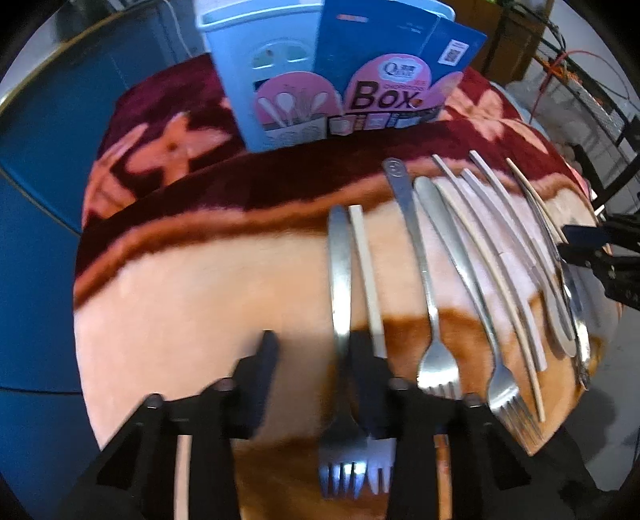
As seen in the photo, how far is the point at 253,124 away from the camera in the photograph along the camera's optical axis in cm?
14.0

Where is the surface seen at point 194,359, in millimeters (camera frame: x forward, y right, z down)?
(118, -66, 47)

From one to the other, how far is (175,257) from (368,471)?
0.529 ft

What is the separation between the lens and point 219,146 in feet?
0.597

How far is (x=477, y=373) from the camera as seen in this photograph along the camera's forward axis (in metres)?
0.111

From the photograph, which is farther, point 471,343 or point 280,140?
point 280,140

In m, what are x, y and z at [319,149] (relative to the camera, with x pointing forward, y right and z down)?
(0.161, 0.003, -0.088)

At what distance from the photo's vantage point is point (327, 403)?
11.1 cm

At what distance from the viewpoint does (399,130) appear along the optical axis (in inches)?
6.65

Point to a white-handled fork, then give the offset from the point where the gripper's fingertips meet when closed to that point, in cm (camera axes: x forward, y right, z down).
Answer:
[369, 280], offset (-0.2, 2.9, -3.1)

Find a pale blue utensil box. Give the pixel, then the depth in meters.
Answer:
[255, 80], 0.105 meters

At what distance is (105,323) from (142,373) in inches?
1.95

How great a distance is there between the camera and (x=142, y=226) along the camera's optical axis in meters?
0.145

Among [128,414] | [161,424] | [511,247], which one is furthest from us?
[511,247]

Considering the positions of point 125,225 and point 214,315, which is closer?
point 214,315

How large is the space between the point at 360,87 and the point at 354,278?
119 mm

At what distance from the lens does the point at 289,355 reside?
0.119 metres

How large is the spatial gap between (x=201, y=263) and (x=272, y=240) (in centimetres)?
4.4

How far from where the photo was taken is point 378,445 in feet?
0.301

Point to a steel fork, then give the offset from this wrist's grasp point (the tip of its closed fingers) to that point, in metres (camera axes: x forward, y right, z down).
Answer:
(340, 320), offset (-0.008, 0.013, -0.011)
